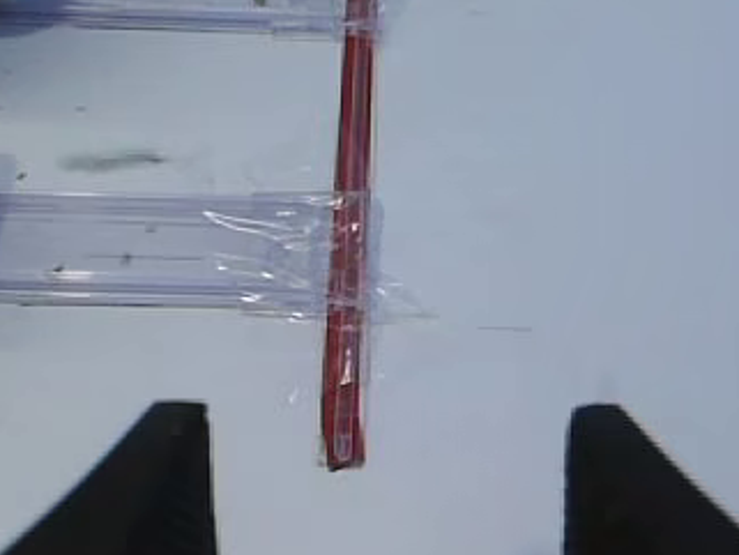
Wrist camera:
The 3D distance between the red rod at pixel <357, 79> and the point at <682, 77> comes to 11 cm.
In camera coordinates, the point at <682, 77> has a depth of 38 cm.
Taking depth into account, the point at <217, 295> and the point at <113, 199> are 5 cm apart.
From the lens, the red rod at pixel <357, 79> is about 37 cm away.
In camera coordinates, the point at <120, 383> has a depth of 32 cm.
The point at <113, 199> is at a depth of 35 cm.
From the viewpoint of this photo, the point at <217, 295> is 33 cm away.
